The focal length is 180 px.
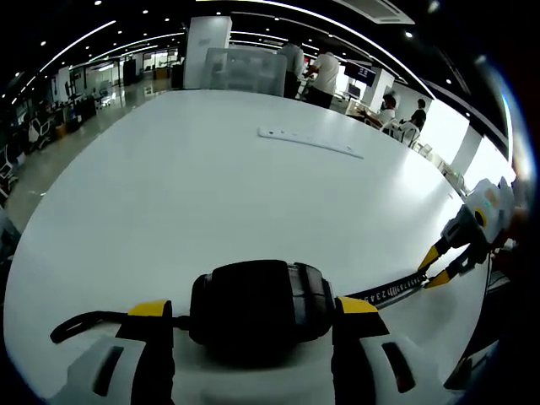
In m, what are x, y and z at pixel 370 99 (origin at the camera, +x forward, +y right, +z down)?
(3.424, 2.968, -3.045)

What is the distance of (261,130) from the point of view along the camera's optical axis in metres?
0.37

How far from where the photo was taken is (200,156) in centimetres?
26.3

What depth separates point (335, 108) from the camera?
2929mm

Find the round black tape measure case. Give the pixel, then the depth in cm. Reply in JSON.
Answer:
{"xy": [260, 279], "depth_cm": 7.4}

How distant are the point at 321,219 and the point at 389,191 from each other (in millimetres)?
233

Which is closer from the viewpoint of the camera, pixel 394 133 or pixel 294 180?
pixel 294 180

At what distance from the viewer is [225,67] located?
2.443 ft

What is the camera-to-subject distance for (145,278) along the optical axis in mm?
130

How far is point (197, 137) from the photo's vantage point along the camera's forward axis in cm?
30.8

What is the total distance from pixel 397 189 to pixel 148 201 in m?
0.49

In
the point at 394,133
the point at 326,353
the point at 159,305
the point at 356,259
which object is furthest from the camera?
the point at 394,133

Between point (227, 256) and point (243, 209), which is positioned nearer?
point (227, 256)

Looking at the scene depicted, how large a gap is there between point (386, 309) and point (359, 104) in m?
4.34

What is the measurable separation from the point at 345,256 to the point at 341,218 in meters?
0.06

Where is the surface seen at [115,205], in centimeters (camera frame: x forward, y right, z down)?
(17.2, -18.4, -1.0)

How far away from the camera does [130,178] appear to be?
0.679 feet

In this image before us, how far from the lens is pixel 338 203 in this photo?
0.804 ft
